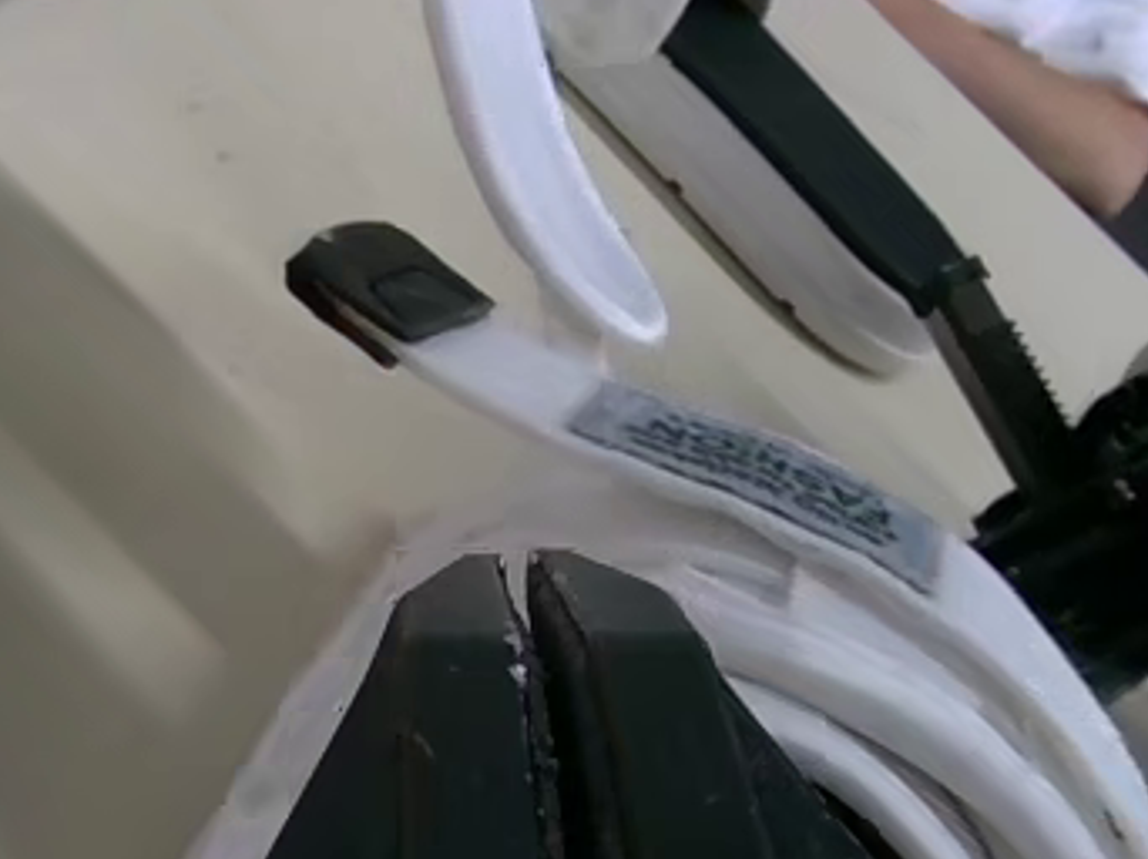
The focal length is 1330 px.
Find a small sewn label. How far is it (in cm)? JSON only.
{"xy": [736, 461], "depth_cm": 12.6}
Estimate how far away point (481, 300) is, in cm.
14.4
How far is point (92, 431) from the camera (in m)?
0.179
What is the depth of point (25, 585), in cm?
15.8
